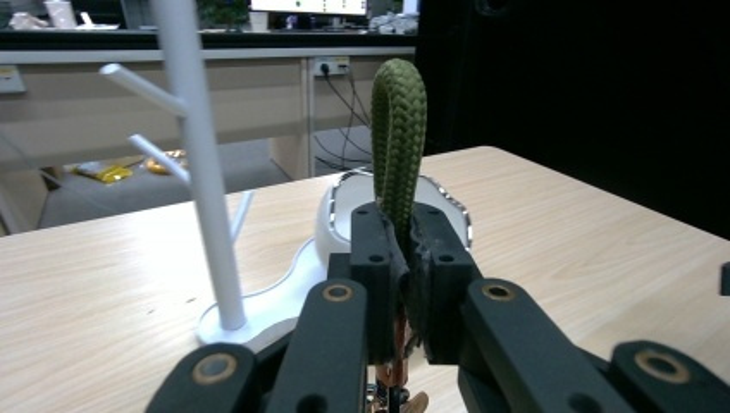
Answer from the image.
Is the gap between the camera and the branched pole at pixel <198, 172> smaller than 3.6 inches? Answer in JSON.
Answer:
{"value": false}
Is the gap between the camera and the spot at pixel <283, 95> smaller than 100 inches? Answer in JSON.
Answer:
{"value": true}
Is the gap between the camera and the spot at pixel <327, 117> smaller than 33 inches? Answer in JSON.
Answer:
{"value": false}
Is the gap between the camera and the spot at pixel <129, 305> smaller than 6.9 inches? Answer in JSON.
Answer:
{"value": false}
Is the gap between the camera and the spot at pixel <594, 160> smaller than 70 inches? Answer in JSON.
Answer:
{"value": true}
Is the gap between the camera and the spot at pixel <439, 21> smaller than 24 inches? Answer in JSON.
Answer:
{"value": false}
